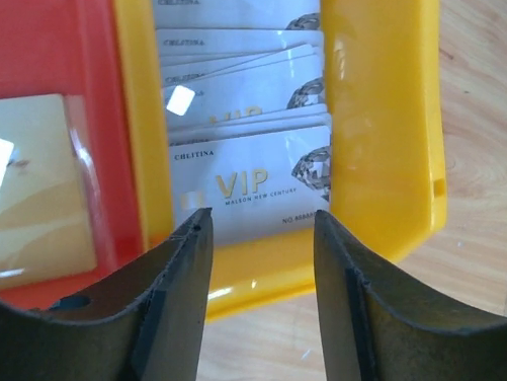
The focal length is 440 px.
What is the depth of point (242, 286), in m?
0.189
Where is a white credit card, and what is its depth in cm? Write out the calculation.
Location: (256, 177)
Opposite edges: (247, 137), (261, 236)
Apparent size = √((261 - 247)² + (236 - 137)²) = 100 px
Real size ≈ 5.0 cm
Depth = focal length · real size / apparent size = 440 · 5.0 / 100 = 22.0 cm
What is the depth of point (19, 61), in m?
0.179
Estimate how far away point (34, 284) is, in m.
0.189
